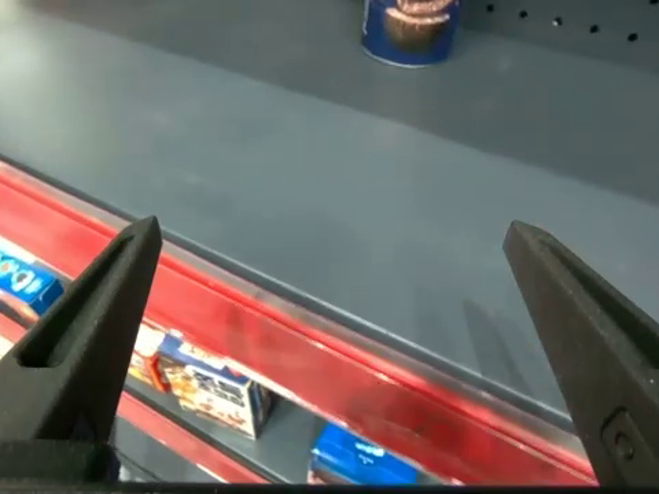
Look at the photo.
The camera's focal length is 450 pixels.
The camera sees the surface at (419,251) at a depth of 19.0 cm.
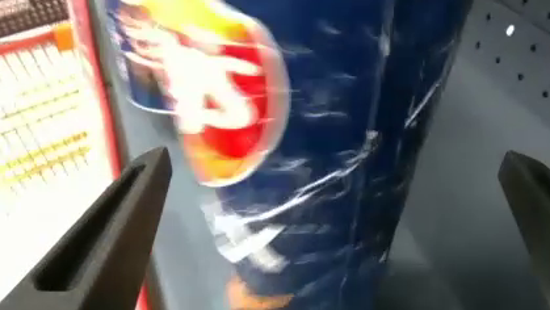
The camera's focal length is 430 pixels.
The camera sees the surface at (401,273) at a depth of 24.0 cm.
